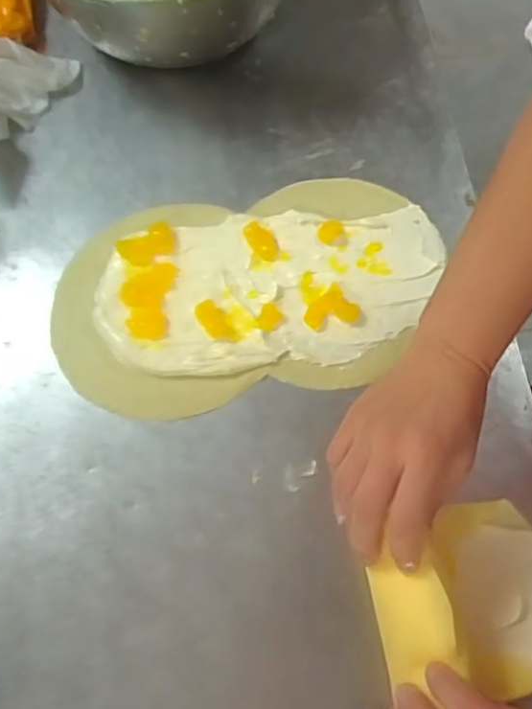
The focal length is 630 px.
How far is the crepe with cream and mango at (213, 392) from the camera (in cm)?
48.3
